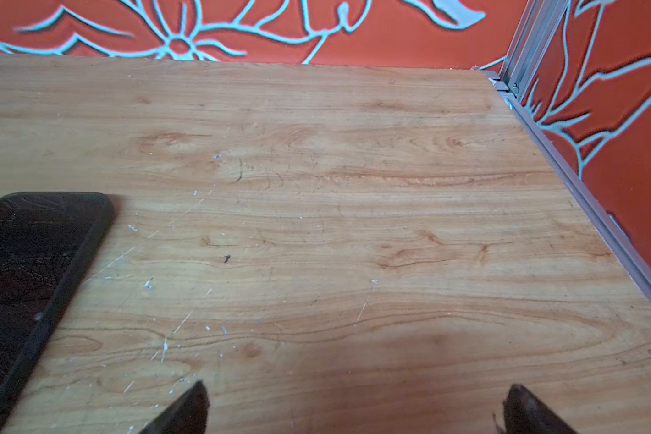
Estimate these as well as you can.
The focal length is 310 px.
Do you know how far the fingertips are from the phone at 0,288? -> 212 millimetres.
